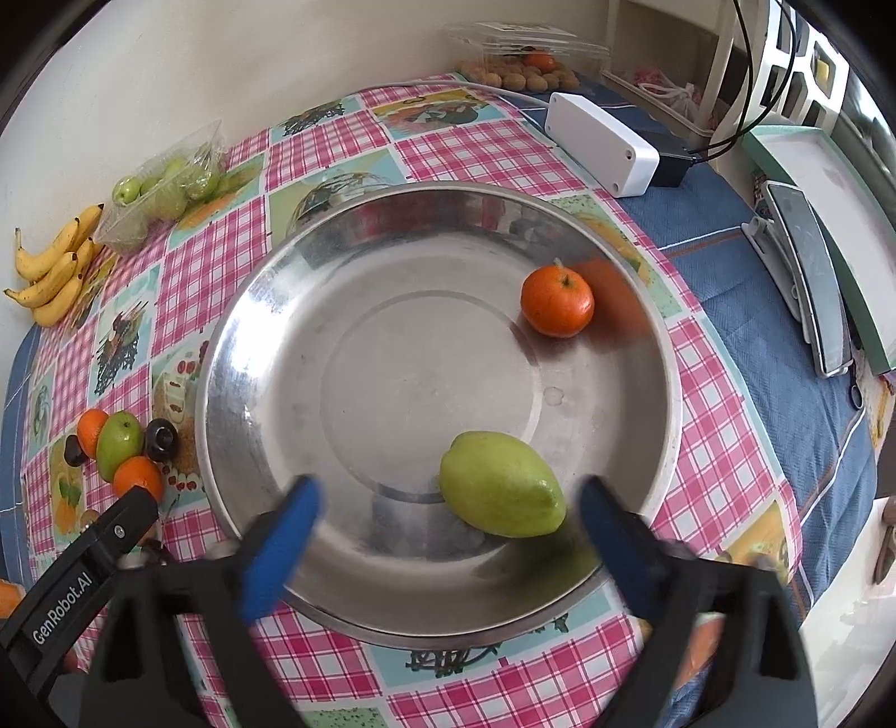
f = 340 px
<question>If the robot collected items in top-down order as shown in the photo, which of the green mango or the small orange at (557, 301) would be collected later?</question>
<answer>the green mango</answer>
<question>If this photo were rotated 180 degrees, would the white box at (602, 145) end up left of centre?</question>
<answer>yes</answer>
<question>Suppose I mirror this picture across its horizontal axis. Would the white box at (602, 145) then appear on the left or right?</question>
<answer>right</answer>
